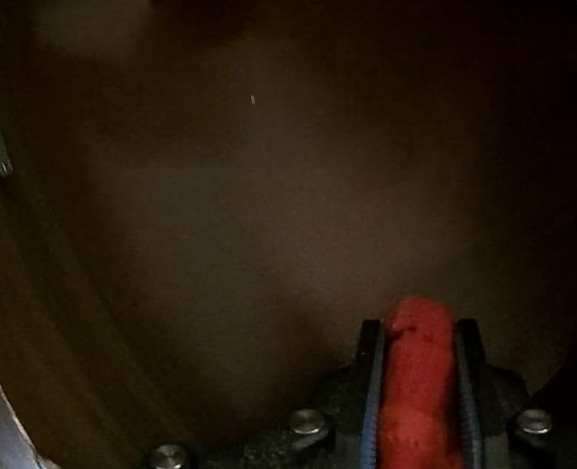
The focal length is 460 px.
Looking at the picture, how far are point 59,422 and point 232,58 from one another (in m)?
0.213

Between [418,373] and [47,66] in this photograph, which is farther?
[47,66]

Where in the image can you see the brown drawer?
(261,187)

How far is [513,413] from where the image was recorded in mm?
76

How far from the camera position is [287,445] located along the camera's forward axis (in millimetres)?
77

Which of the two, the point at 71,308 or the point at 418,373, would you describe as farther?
the point at 71,308

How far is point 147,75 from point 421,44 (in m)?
0.151

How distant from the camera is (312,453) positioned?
7.7 cm

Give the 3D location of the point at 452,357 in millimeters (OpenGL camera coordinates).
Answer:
(40, -31, -105)

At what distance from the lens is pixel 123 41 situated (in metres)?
0.236

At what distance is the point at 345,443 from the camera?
77 mm

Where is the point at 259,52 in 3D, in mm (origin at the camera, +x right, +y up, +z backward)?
(-19, 95, -227)

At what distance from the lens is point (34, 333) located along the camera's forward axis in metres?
0.214

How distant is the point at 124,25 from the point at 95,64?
29 millimetres

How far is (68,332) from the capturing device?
212 mm

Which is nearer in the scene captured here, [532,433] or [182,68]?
[532,433]

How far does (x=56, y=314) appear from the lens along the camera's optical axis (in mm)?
214

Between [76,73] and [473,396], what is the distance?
0.258 m
